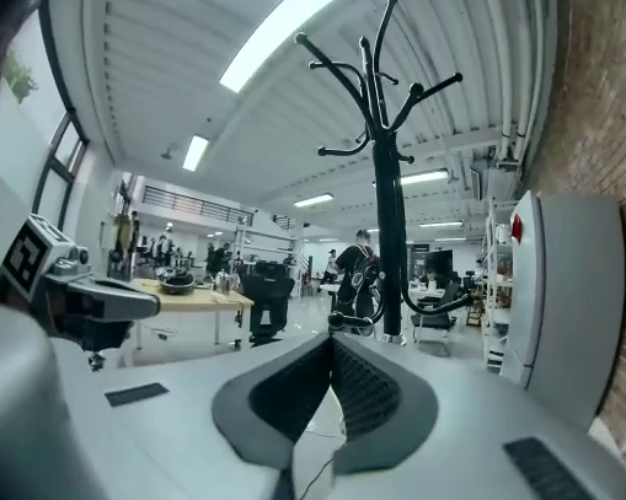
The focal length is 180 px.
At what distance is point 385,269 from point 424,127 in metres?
2.535

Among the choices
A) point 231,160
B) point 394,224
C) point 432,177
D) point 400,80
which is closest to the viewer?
point 394,224

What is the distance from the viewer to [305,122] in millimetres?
2093

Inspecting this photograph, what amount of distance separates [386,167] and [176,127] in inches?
132.10

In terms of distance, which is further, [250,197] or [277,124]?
[250,197]

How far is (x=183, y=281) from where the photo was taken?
1418 mm

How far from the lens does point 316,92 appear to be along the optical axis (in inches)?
63.09

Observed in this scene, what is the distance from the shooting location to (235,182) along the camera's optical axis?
13.515 ft

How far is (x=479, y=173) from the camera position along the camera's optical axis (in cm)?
201.4

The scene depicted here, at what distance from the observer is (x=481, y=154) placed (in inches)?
75.84

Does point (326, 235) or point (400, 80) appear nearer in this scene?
point (400, 80)

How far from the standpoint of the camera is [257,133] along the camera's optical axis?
7.803 feet

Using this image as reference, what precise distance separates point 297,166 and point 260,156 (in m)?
0.690

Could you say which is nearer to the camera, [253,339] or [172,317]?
[253,339]

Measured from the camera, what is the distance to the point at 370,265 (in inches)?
76.48

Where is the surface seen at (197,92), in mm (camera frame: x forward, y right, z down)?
(1576, -1411, -1791)

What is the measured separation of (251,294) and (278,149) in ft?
7.437

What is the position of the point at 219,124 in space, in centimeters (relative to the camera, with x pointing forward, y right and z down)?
(216.1, -135.6, -172.3)

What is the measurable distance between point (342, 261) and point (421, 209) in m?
3.198

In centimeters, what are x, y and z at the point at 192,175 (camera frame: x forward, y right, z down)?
(367.1, -276.5, -164.2)

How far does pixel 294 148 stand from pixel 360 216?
2679 millimetres

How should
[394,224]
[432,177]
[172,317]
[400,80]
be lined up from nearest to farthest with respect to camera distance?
[394,224]
[400,80]
[432,177]
[172,317]

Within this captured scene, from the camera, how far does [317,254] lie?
5365mm
